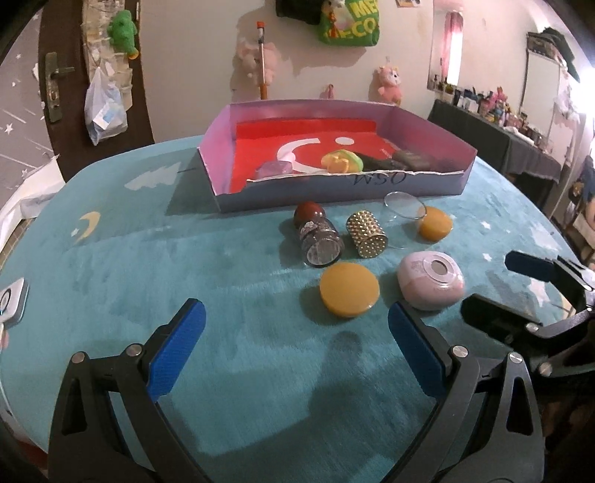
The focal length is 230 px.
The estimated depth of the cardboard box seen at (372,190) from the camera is 21.7 cm.
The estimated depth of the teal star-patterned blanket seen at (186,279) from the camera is 15.5 cm.
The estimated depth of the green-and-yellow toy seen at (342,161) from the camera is 22.2 cm.
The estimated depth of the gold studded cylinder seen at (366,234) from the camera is 16.1 cm.
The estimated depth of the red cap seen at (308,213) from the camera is 17.5 cm.
